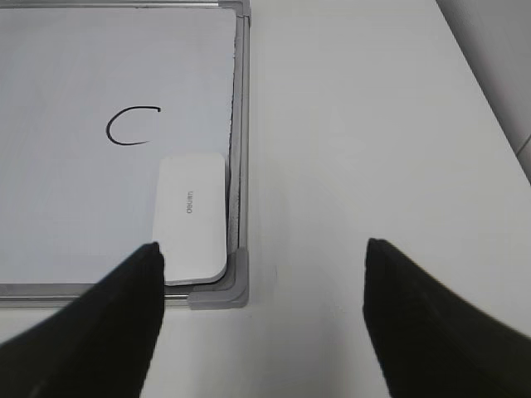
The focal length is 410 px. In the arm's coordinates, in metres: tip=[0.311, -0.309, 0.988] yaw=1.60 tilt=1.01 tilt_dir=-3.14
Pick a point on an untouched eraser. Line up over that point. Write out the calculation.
Untouched eraser: pixel (193, 217)
Where the gripper would land: (248, 379)
Error right in the image ~ -0.049 m
Error up in the image ~ 0.124 m
Image right, in the arm's axes = (cos(yaw), sin(yaw)) = (cos(1.60), sin(1.60)) = (-0.029, 1.000)
Image up, in the arm's axes = (-sin(yaw), cos(yaw)) = (-1.000, -0.029)
Move = error right * image right + error up * image up = -0.049 * (-0.029, 1.000) + 0.124 * (-1.000, -0.029) = (-0.123, -0.053) m
Goal = tip + move = (0.311, -0.309) + (-0.123, -0.053) = (0.188, -0.362) m
Length of the move = sqrt((-0.123)**2 + (-0.053)**2) = 0.134 m
Lined up before moving (within 0.02 m)? 0.134 >= 0.02, so no
